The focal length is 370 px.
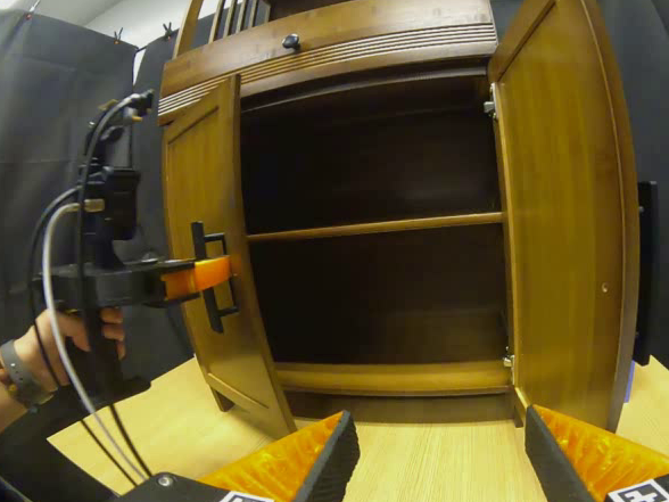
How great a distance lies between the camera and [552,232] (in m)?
0.25

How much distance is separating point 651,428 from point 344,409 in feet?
1.83

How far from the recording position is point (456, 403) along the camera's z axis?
598 mm

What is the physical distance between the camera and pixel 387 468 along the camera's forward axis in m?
0.46

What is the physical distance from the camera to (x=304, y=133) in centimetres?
90.1

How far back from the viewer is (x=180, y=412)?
2.285 feet

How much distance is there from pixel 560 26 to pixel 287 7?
3.424ft

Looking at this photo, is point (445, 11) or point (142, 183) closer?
point (445, 11)

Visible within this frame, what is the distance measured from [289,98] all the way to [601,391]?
55.8 cm

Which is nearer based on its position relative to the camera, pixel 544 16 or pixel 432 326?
pixel 544 16

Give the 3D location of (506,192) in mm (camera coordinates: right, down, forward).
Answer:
(204, -80, 394)

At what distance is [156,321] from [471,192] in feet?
4.18

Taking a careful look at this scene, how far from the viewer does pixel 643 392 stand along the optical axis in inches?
16.63

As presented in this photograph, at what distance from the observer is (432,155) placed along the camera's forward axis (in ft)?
2.65

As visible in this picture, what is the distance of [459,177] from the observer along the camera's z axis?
0.80 metres

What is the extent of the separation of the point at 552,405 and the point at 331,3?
115.6cm

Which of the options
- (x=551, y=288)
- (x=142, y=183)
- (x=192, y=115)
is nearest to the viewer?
(x=551, y=288)

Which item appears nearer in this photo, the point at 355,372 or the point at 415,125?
the point at 355,372

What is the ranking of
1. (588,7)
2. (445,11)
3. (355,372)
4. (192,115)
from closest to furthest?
(588,7) < (445,11) < (192,115) < (355,372)

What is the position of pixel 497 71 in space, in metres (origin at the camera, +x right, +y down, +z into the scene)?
(0.176, -0.240, 0.342)

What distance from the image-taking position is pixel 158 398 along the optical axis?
76.5 cm

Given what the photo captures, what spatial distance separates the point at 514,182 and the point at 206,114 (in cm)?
41.1

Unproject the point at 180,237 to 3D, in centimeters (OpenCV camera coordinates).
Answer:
(-26.7, -2.4, 58.3)
